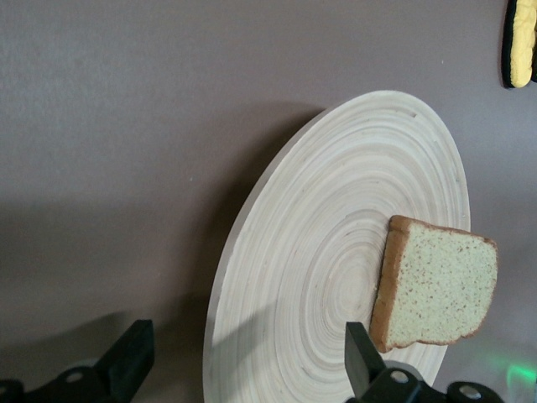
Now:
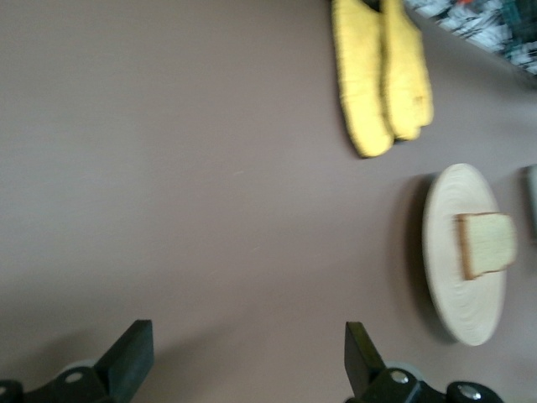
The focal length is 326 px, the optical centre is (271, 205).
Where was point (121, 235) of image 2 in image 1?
[376, 82]
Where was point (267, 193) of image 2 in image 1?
[451, 89]
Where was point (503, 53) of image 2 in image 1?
out of view
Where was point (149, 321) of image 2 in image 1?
on the gripper
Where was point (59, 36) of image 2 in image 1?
out of view
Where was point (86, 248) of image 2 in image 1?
[359, 83]
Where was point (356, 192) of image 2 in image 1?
[494, 116]
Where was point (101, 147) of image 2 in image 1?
out of view
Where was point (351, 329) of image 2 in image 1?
on the gripper
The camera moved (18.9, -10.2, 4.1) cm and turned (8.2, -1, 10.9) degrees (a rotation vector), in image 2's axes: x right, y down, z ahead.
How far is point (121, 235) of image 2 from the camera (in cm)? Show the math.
Same point in image 1: (376, 82)
Lens distortion: small
Corrected for the turn = (376, 82) rotated by (-8.2, 1, -10.9) degrees = (357, 115)
Shift in x = 357 − 121 = 236 px
Pixels from centre = 357 − 271 = 86 px
Depth = (focal length × move right − pixels from centre × move ahead) ÷ shift = (326 × 18.9 − 86 × 4.1) ÷ 236 = (6161.4 − 352.6) ÷ 236 = 5808.8 ÷ 236 = 24.6 cm
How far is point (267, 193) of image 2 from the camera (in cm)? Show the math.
Same point in image 1: (451, 89)
Lens distortion: small
Corrected for the turn = (451, 89) rotated by (-8.2, 1, -10.9) degrees = (430, 108)
Shift in x = 430 − 267 = 163 px
Pixels from centre = 430 − 271 = 159 px
Depth = (focal length × move right − pixels from centre × move ahead) ÷ shift = (326 × 18.9 − 159 × 4.1) ÷ 163 = (6161.4 − 651.9) ÷ 163 = 5509.5 ÷ 163 = 33.8 cm
